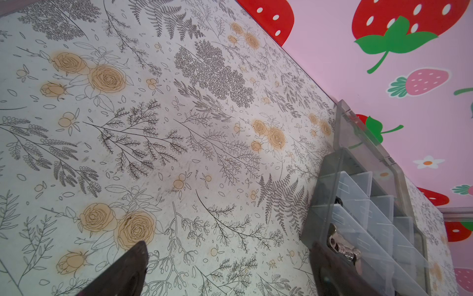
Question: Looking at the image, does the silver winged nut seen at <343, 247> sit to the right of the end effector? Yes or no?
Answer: yes

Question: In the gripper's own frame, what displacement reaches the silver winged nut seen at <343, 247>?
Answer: 0.205 m right, then 0.182 m down, then 0.132 m forward

